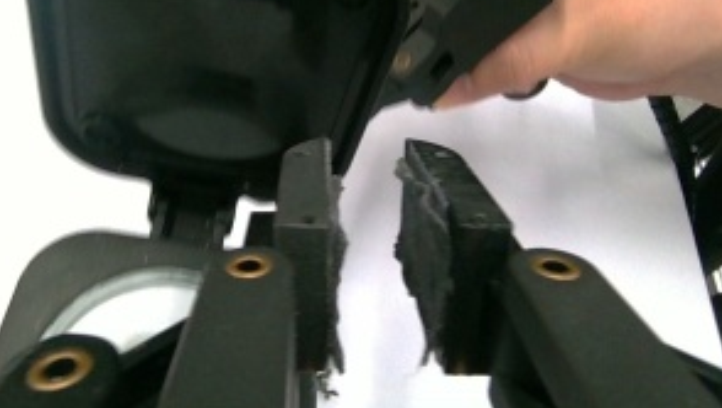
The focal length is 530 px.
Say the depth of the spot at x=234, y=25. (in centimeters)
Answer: 10.4cm from the camera.
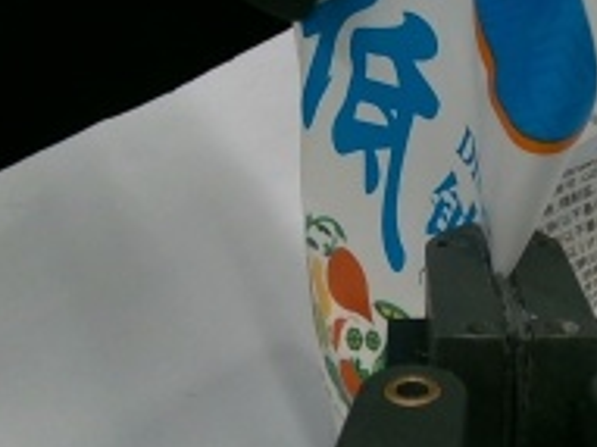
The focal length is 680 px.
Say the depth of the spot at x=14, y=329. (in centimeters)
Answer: 27.7cm from the camera.
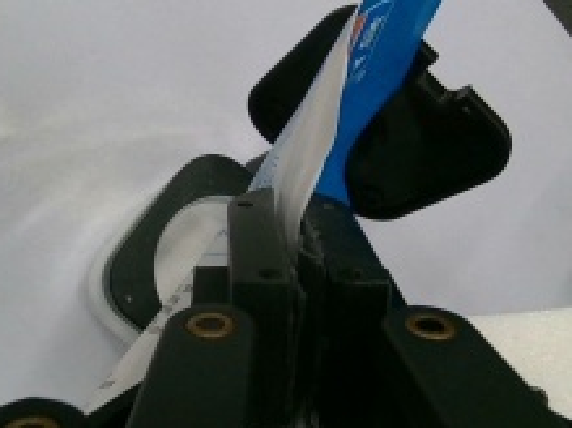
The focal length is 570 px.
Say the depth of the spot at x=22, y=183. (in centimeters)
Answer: 25.8cm from the camera.
